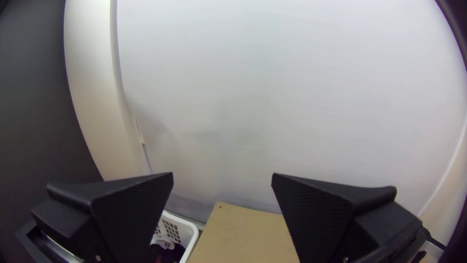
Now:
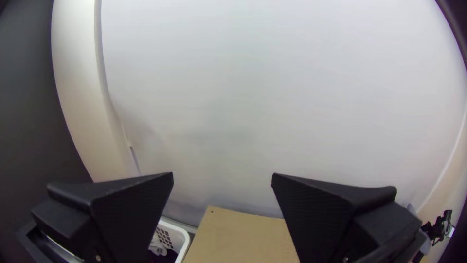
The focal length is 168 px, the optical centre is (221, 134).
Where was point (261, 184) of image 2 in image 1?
[266, 182]
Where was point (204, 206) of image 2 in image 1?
[212, 202]
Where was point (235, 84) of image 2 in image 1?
[246, 87]
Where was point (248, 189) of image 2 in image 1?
[255, 187]
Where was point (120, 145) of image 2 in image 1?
[132, 142]
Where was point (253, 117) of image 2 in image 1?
[262, 118]
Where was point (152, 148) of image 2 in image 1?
[164, 145]
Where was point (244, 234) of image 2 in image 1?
[250, 230]
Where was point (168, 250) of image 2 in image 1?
[175, 244]
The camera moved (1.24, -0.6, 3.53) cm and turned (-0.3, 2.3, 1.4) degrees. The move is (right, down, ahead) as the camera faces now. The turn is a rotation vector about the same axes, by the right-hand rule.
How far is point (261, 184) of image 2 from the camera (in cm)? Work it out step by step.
Same point in image 1: (266, 182)
Lens distortion: small
With the camera's turn undone = (266, 182) rotated by (0.3, -2.3, -1.4) degrees = (260, 180)
Disparity in y = 180 - 184 = -4 px, too small to triangulate
Estimated depth ≈ 58.6 cm
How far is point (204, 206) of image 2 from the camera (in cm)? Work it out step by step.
Same point in image 1: (212, 202)
Lens distortion: too large to triangulate
Estimated depth ≈ 73.1 cm
